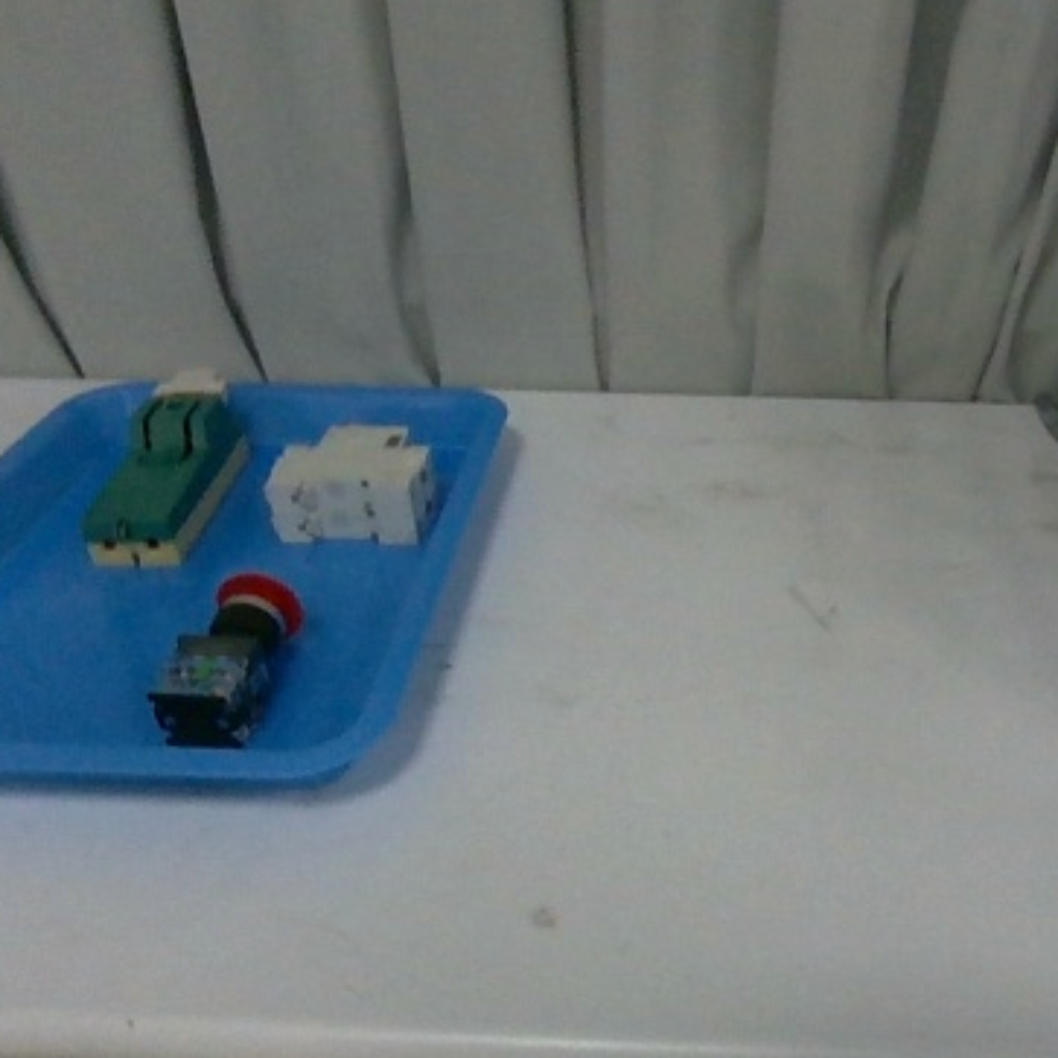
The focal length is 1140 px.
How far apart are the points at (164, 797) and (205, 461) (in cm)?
22.9
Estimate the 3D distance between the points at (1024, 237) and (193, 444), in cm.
48.1
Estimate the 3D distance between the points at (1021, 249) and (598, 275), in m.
0.25
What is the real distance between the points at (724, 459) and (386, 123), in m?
0.27
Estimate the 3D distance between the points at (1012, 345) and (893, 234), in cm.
10.6
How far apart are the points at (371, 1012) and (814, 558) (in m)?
0.33
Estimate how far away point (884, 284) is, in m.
0.69
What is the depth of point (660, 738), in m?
0.51
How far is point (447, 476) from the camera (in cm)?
61.9
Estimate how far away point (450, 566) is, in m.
0.54
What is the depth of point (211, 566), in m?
0.58
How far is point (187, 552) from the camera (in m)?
0.59
